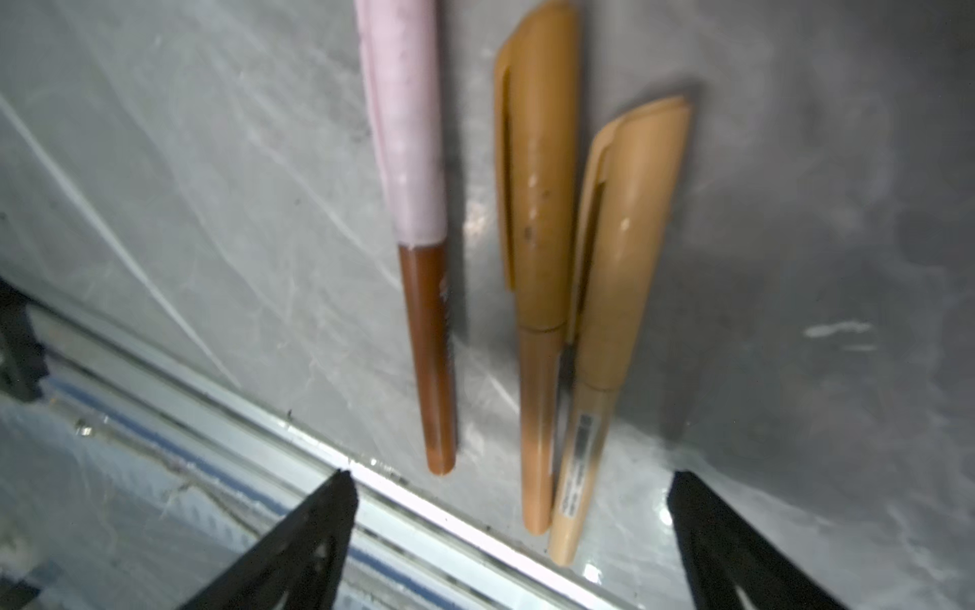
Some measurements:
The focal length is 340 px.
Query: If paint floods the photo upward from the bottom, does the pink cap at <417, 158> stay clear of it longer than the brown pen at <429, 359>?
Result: Yes
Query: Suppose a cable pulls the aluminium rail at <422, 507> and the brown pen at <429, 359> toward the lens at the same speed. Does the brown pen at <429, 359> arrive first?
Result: Yes
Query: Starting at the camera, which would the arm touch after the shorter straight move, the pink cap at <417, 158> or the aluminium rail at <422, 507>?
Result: The pink cap
